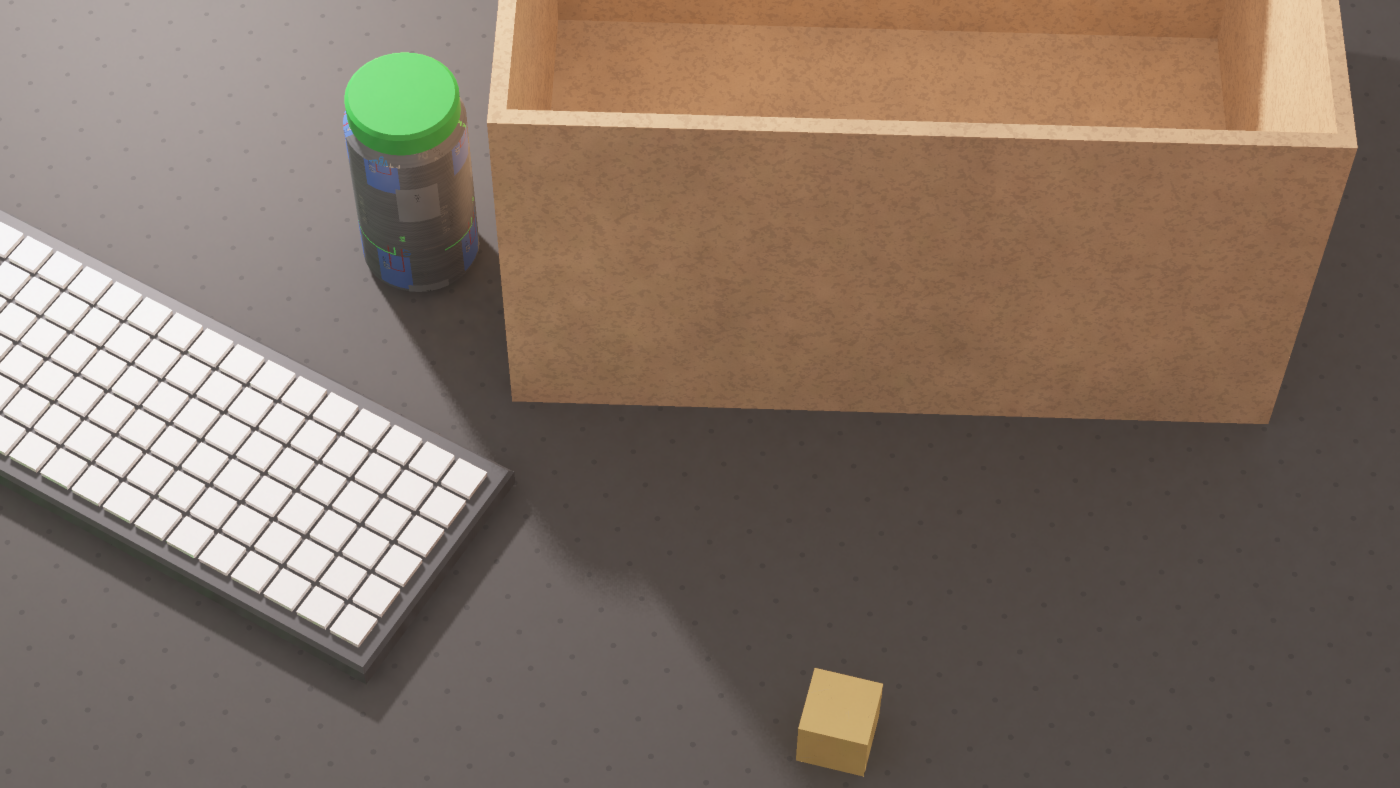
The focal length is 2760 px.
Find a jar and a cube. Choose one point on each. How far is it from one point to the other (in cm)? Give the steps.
Jar: pixel (411, 171), depth ≈ 134.0 cm
Cube: pixel (839, 722), depth ≈ 125.7 cm
Gap across the image ≈ 32.8 cm
Depth gap = 134.0 - 125.7 = 8.3 cm
Total distance = √(gap across the image² + depth gap²) = √(32.8² + 8.3²) = 33.8 cm
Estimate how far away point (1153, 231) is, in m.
1.258
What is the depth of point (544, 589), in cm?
133.2
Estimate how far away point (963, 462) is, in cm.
137.3
